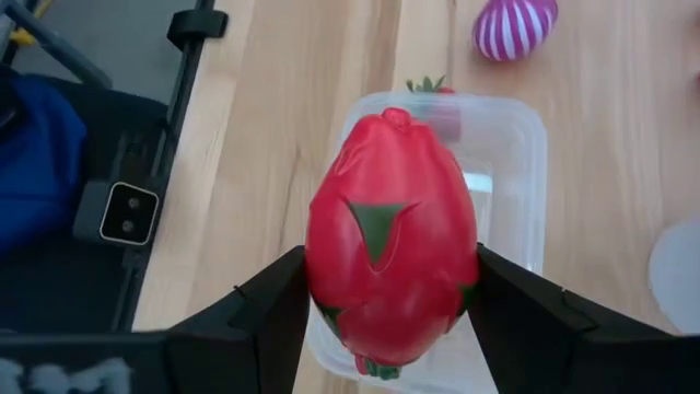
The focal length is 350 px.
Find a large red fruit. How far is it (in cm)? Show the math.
Position in the image: (392, 268)
Edge pixels: (306, 243), (476, 243)
Size in the image = 476 - 306 = 170 px
True size ≈ 4.3 cm
Distance = focal length · true size / size in the image = 350 · 4.3 / 170 = 8.9 cm
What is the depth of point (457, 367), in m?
0.23
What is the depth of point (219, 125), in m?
0.31
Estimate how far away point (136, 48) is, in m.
1.19
